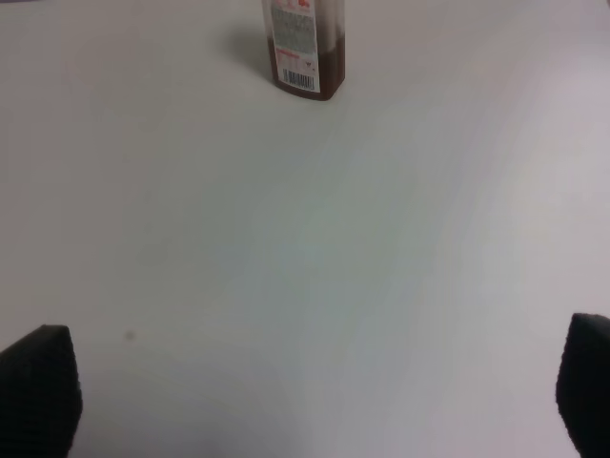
**Find the distance between the spot at (41, 339) and the camera.**
Somewhere near 106 mm.

**From the camera's point of view, is the spot at (29, 441) or the spot at (299, 51) farther away?**
The more distant is the spot at (299, 51).

**Work out how far the spot at (589, 395) is from the camera's viewpoint.**
I'd say 113 mm.

**Find the distance between the spot at (568, 414) and the camera.**
About 121 mm from the camera.

**Find the depth of the spot at (25, 379).**
Around 96 mm.

**How much distance separates the camera from the spot at (6, 381)?**
Approximately 91 mm.

**Straight-line distance, the spot at (29, 441) to the spot at (568, 414)?**
Somewhere around 103 mm.

